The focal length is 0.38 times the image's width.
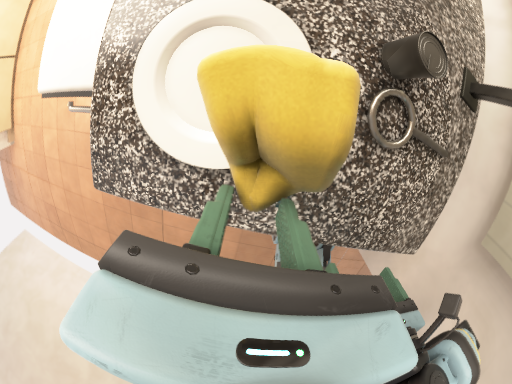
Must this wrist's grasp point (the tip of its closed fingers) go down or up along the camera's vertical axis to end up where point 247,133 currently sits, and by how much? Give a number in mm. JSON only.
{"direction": "up", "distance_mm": 41}

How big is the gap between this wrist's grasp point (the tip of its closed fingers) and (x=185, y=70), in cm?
21.5

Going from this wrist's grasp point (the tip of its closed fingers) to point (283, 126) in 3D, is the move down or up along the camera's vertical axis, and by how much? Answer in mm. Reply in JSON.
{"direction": "up", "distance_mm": 40}

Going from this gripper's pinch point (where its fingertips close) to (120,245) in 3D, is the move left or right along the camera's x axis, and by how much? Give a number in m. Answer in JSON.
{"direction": "left", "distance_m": 0.045}

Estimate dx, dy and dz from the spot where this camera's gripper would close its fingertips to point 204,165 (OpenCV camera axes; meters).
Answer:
(-0.074, -0.047, 0.119)

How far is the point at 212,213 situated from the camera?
0.11 m

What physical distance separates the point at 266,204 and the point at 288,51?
0.341ft

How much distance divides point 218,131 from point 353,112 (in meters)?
0.07

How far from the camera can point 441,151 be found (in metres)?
0.25

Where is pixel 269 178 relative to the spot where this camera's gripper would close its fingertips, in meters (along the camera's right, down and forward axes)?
(0.010, -0.018, -0.017)

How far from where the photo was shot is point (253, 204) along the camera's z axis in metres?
0.14

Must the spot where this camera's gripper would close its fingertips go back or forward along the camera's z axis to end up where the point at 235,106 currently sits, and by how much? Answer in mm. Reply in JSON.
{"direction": "back", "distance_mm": 60}

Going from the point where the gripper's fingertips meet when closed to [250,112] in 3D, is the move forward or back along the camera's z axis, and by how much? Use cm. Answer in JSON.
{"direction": "back", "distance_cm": 5.6}

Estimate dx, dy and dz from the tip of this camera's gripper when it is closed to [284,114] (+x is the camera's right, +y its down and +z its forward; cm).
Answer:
(1.4, -4.5, -6.6)

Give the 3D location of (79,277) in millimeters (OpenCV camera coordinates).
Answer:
(-2472, 1197, 1722)

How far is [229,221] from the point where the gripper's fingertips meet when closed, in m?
0.19

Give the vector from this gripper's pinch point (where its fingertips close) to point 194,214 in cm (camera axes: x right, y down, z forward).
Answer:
(-10.8, 3.1, 17.7)

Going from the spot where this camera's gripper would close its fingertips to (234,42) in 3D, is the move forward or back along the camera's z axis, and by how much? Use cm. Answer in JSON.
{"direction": "forward", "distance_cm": 5.4}

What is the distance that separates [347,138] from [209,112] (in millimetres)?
72

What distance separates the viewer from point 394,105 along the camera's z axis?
23.9 cm
